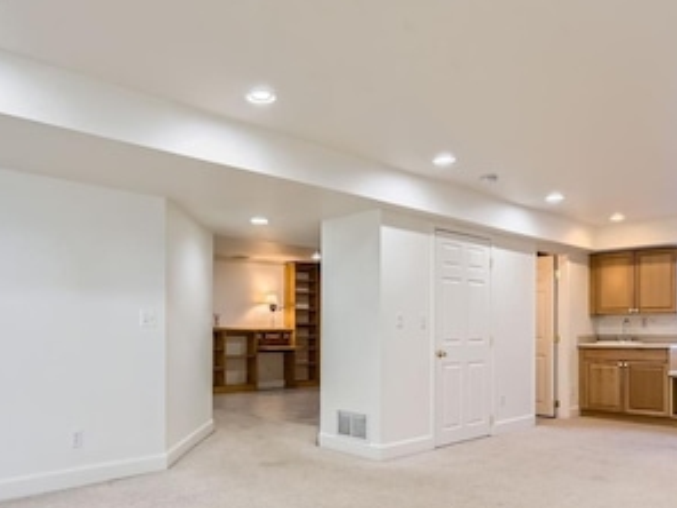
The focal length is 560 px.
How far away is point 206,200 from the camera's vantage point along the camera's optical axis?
4.69m

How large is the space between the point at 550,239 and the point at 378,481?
151 inches

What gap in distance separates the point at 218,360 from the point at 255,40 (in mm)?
7251

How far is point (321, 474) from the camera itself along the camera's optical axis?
415cm

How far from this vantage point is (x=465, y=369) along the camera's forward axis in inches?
225

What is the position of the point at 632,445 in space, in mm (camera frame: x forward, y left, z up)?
(5396, -2908, -1923)

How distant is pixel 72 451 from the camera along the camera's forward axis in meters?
3.81

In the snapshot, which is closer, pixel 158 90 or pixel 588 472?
pixel 158 90

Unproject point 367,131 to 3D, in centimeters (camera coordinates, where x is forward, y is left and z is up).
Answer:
(398, -19, 79)

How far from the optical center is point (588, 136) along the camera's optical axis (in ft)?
13.3

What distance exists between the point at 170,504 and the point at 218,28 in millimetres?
2780

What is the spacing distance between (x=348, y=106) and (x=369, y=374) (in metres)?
2.40

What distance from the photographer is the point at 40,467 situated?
365cm

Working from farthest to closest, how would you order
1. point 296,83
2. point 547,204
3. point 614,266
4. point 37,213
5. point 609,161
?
point 614,266, point 547,204, point 609,161, point 37,213, point 296,83

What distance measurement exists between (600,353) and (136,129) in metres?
6.34

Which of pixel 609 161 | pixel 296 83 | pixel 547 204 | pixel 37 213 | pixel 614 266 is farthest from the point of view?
pixel 614 266

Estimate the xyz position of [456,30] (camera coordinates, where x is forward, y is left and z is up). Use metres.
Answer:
(2.70, -0.52, 0.97)

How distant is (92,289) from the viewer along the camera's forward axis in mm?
4083

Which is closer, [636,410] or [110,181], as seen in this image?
[110,181]

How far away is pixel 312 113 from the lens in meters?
3.66

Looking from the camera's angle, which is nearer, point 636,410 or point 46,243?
point 46,243

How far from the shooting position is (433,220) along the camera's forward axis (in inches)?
216

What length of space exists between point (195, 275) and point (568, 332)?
15.9 feet
